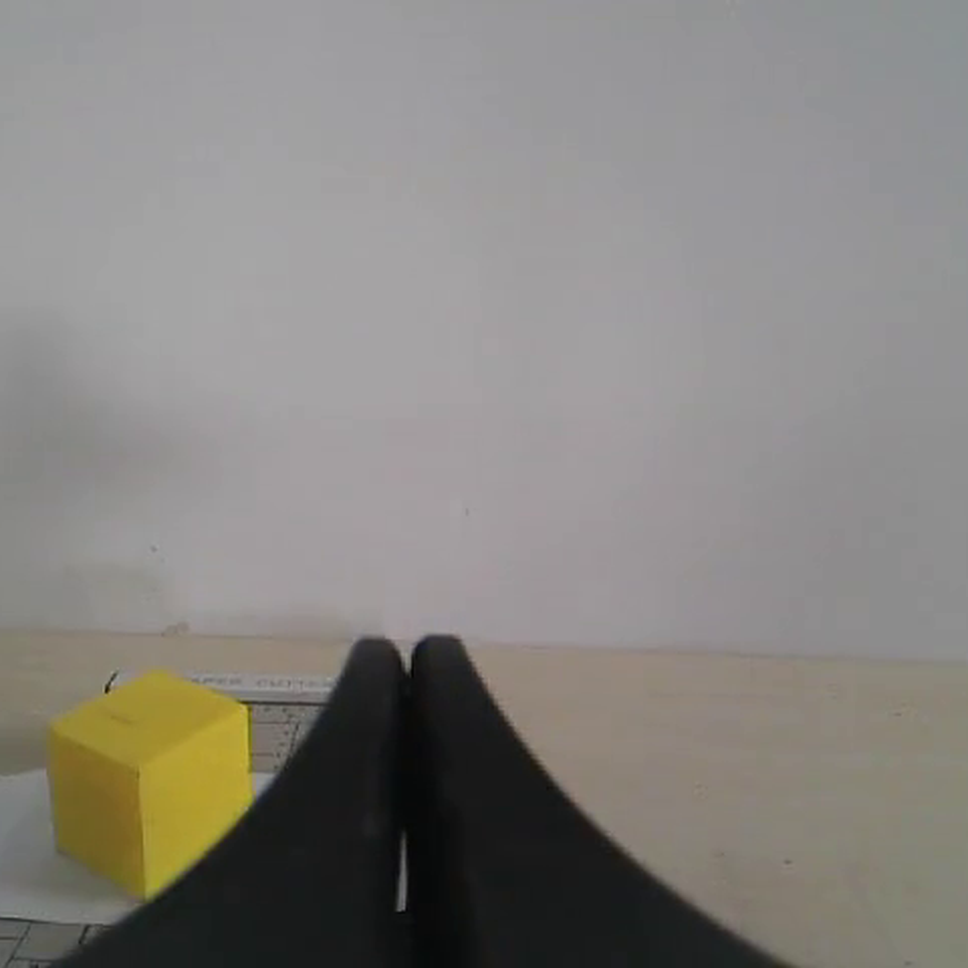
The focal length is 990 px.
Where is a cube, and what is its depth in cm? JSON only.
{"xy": [150, 761], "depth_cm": 40.3}
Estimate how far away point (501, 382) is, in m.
0.66
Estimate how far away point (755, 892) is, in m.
0.47
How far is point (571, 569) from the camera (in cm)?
69.1
